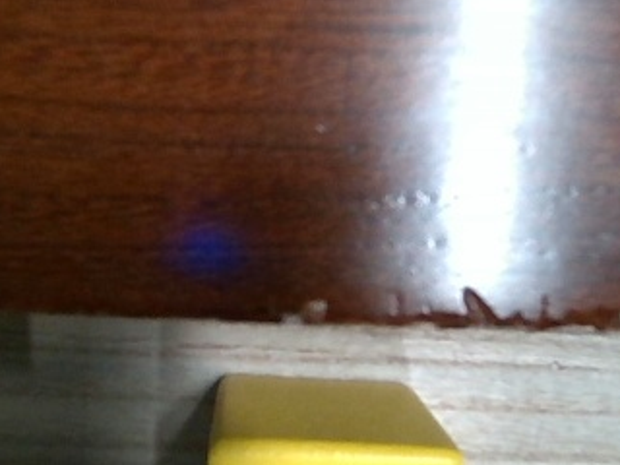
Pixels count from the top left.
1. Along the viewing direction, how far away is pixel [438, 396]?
Approximately 0.191 metres.
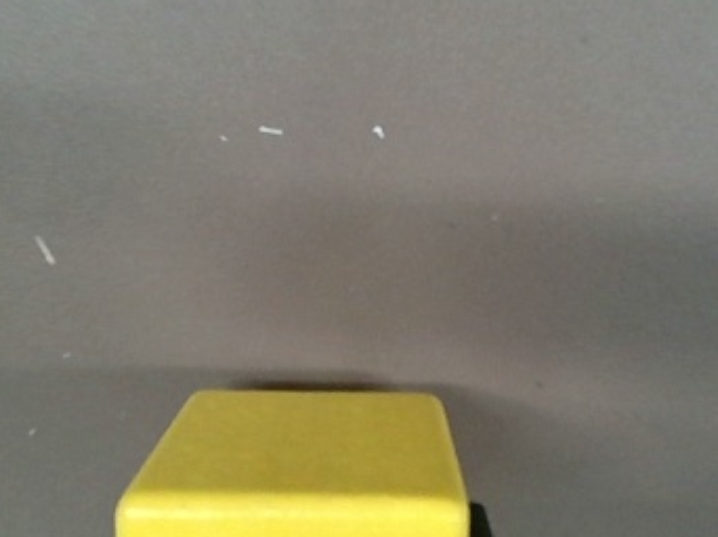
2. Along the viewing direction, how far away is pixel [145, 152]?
Approximately 0.166 metres.
